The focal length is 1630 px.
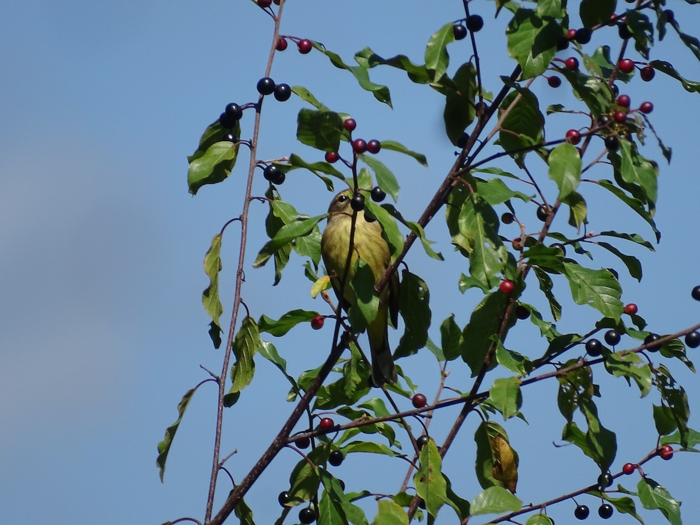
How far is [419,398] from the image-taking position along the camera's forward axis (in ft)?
26.4

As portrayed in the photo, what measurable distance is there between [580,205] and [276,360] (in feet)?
6.27

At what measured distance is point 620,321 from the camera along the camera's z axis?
6855 mm

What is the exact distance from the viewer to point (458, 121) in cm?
700

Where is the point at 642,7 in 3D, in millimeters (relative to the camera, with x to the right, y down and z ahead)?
(1208, -1051, 6711)

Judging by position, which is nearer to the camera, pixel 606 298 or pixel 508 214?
pixel 606 298

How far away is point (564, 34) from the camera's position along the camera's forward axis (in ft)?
20.5

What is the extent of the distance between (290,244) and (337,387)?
2.55 feet

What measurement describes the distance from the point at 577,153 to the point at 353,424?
1687 millimetres

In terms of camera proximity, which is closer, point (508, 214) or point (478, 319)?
point (478, 319)

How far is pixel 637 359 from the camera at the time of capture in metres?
6.38

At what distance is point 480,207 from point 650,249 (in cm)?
170

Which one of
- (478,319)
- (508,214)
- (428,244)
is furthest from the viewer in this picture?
(508,214)

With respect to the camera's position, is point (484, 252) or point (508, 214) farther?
point (508, 214)

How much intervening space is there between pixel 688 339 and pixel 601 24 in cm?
136

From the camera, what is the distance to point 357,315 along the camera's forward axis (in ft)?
21.4

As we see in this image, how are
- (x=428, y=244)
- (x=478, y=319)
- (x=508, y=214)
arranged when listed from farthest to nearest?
(x=508, y=214) → (x=478, y=319) → (x=428, y=244)

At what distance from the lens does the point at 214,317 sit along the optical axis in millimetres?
7297

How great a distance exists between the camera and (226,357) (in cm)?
694

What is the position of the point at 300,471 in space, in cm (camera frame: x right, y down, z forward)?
(-23, 97, 753)

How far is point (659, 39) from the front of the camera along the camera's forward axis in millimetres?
5941

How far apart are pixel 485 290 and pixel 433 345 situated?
5.32ft

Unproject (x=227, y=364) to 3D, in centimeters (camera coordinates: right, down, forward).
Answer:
(-52, 43, 689)
